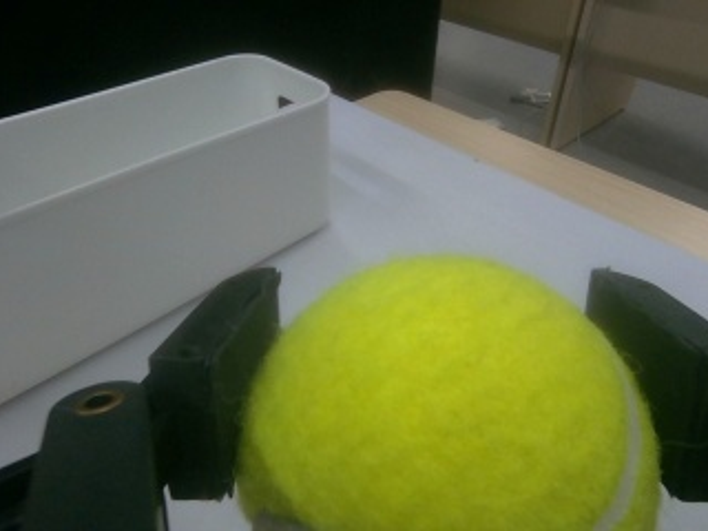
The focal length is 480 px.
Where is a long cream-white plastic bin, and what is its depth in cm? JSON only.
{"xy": [105, 200], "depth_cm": 21.1}
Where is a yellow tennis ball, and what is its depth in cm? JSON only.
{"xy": [445, 412], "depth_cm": 6.5}
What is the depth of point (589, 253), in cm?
31.9
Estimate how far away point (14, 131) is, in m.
0.250
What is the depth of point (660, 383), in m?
0.077
